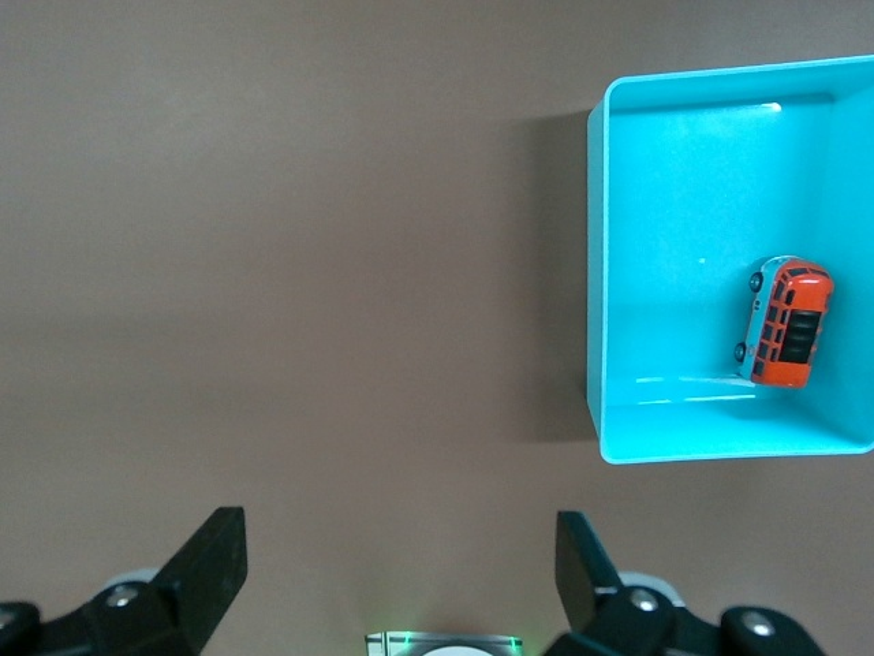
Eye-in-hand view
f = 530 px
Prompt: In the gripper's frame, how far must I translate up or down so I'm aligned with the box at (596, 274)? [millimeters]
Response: Shift 74 millimeters up.

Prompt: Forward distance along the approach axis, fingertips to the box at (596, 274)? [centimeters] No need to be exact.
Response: Looks like 32 centimeters.

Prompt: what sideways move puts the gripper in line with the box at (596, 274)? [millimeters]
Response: 153 millimeters to the right, roughly.

